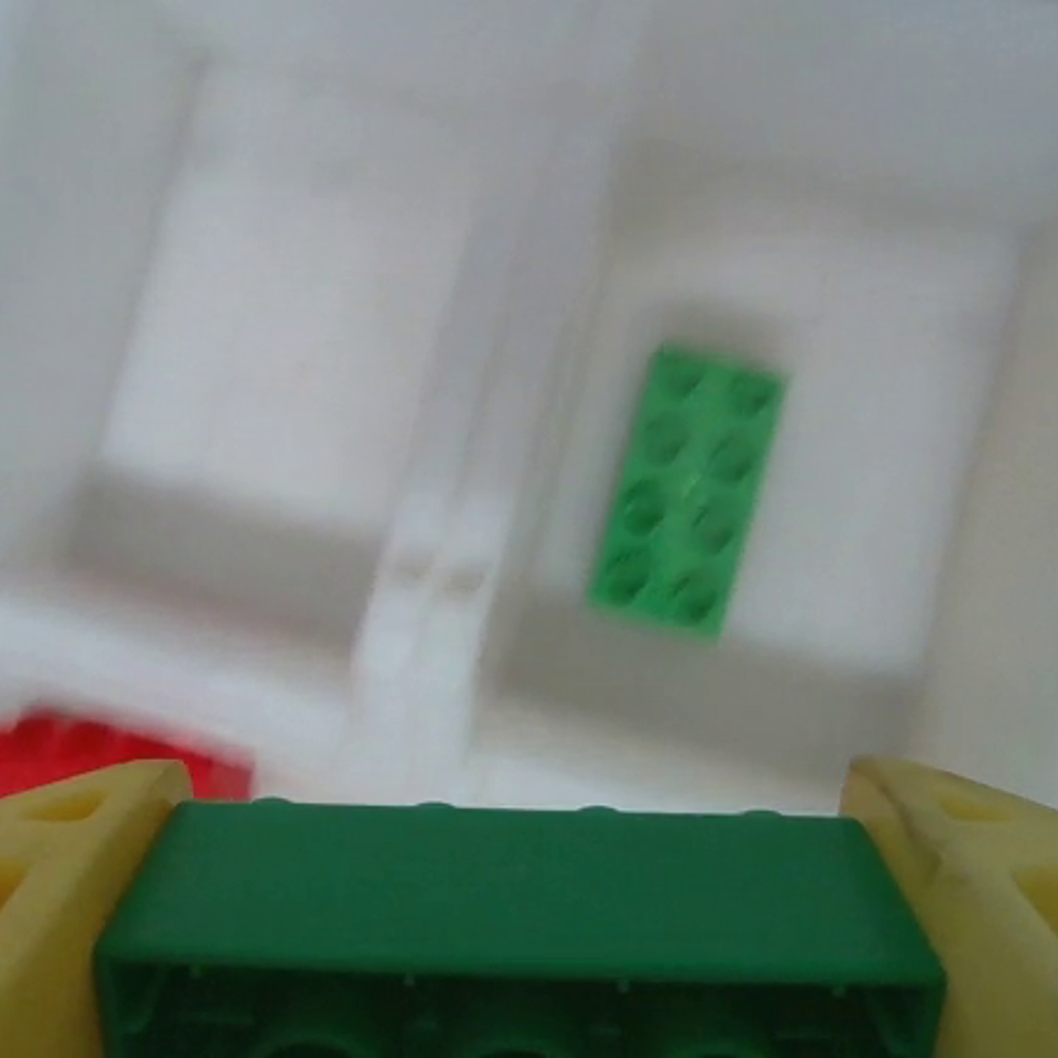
[request] Determine the physical width of the flat green brick at [686, 488]. (in m)
[reply] 0.032 m
[request] Give me a length estimate for the flat green brick at [686, 488]. (in m)
[reply] 0.064 m
[request] Depth estimate for the long green plastic brick at [520, 924], please. (in m)
[reply] 0.067 m
[request] nearer the camera? the low white plastic three-compartment tray at [446, 544] or the flat green brick at [686, 488]
[reply] The low white plastic three-compartment tray
[request] Give the 3D distance separating the long green plastic brick at [520, 924] and the flat green brick at [686, 488]. (in m)
[reply] 0.162 m
